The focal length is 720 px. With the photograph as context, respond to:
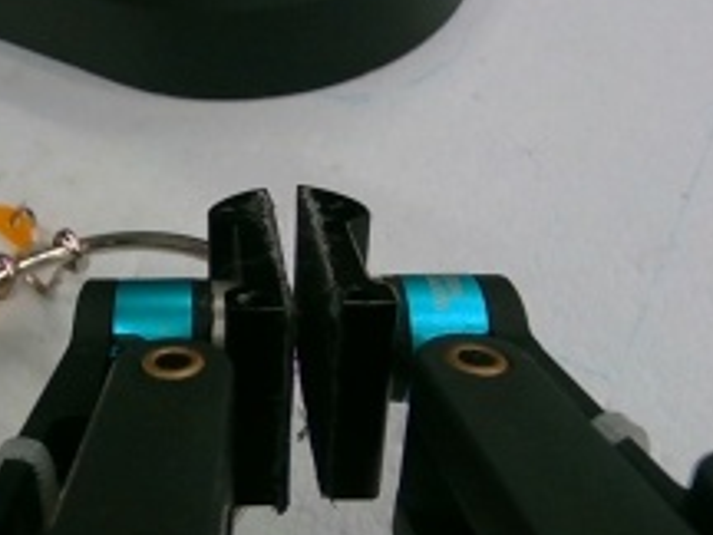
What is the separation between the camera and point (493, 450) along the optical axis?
65mm

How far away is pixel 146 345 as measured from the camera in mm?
76

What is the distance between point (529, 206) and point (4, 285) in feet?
0.424

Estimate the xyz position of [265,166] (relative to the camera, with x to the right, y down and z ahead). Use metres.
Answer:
(-0.025, -0.027, 0.194)

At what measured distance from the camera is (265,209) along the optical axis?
112 mm

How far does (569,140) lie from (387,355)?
0.133 m

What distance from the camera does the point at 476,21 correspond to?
0.237 meters

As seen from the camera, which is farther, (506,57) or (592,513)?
(506,57)

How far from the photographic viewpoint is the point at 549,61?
22.4 centimetres

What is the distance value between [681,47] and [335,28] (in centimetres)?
10.3

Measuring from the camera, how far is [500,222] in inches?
7.24

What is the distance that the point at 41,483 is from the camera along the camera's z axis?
0.064 metres

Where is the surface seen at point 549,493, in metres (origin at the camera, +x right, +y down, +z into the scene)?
(0.015, 0.018, 0.061)

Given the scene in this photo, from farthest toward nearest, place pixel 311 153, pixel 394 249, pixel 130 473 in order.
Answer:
pixel 311 153
pixel 394 249
pixel 130 473

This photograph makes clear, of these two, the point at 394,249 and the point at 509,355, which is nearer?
the point at 509,355

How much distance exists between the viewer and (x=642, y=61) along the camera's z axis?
8.85 inches

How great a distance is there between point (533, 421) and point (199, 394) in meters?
0.031

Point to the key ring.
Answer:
(136, 242)
